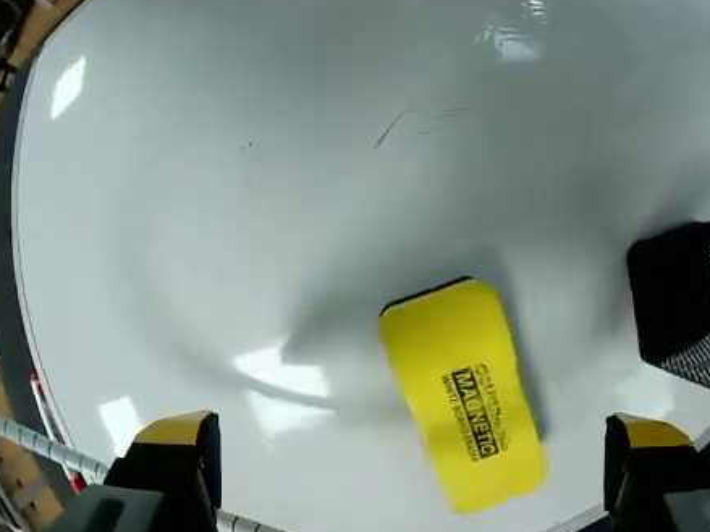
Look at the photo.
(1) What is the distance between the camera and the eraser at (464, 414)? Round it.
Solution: approximately 13cm
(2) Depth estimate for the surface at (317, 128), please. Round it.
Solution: approximately 16cm
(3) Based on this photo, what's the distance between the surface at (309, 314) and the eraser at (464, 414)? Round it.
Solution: approximately 8cm
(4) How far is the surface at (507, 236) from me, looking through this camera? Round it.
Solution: approximately 15cm
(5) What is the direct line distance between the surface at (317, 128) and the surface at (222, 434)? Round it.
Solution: approximately 17cm
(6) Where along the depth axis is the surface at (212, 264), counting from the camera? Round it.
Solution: approximately 17cm
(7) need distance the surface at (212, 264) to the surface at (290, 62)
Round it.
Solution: approximately 11cm
